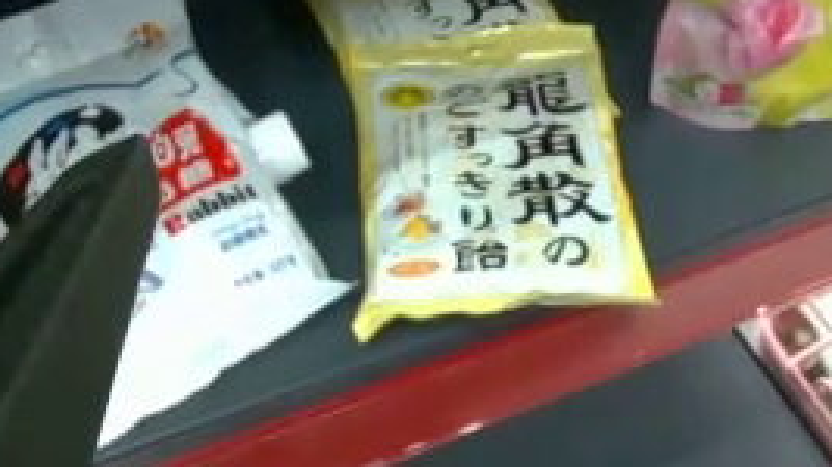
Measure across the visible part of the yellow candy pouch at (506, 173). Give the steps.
Actual span ≈ 12.2 cm
Edge pixels: (364, 192), (617, 159)
Apparent span = √((617 − 364)² + (192 − 159)²) = 255 px
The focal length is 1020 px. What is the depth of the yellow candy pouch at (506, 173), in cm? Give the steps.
Distance = focal length × actual span ÷ apparent span = 1020 × 12.2 ÷ 255 = 48.8 cm
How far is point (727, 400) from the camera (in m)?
0.89
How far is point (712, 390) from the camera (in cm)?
89.2
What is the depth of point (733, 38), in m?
0.50
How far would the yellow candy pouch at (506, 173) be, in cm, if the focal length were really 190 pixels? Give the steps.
Distance = focal length × actual span ÷ apparent span = 190 × 12.2 ÷ 255 = 9.1 cm
